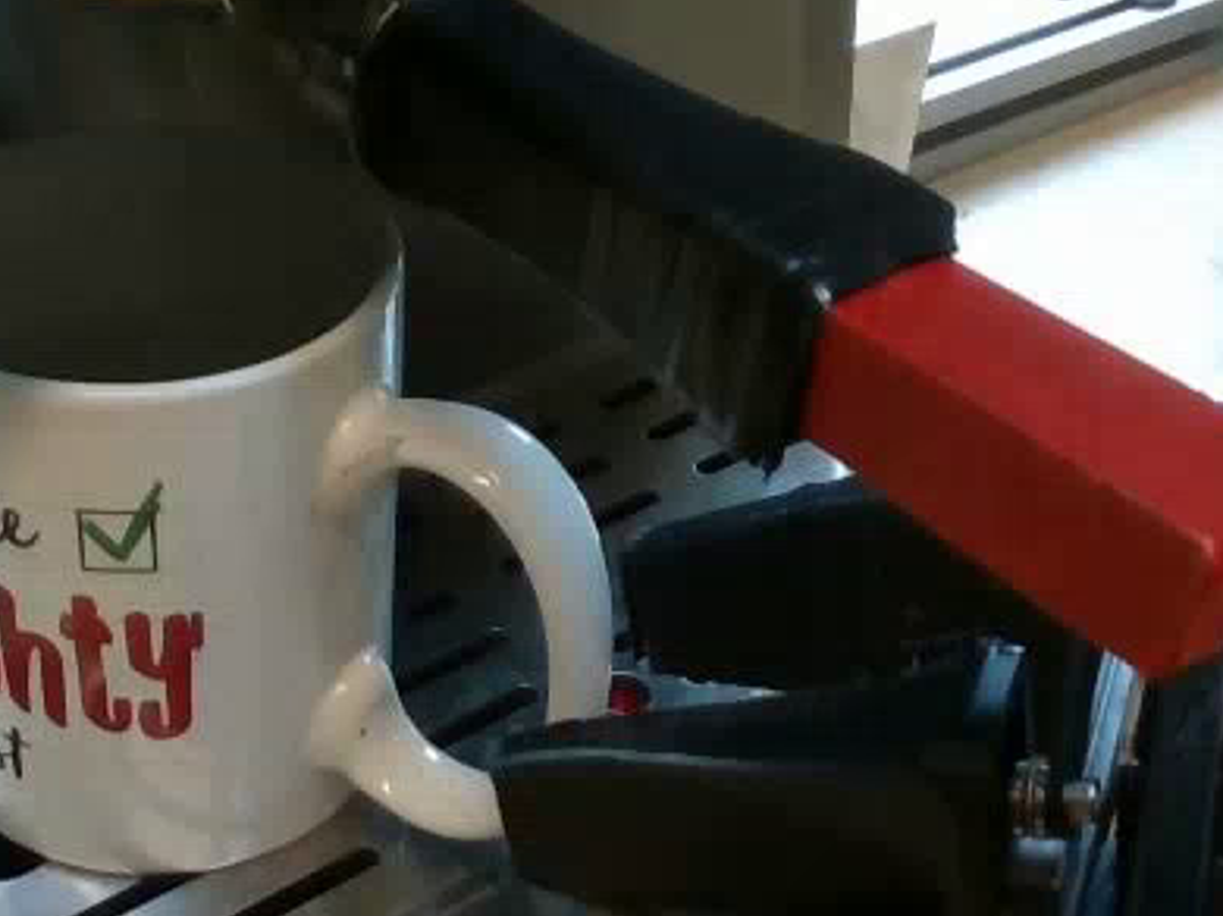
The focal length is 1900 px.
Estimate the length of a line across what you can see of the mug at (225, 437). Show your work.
Physical span ≈ 11.3 cm
Endpoints: (167, 138), (302, 831)
Span in the image = sqrt((302 - 167)^2 + (831 - 138)^2) = 706 px
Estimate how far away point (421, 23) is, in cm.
22.1
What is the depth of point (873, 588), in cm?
28.1
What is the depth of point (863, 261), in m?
0.187
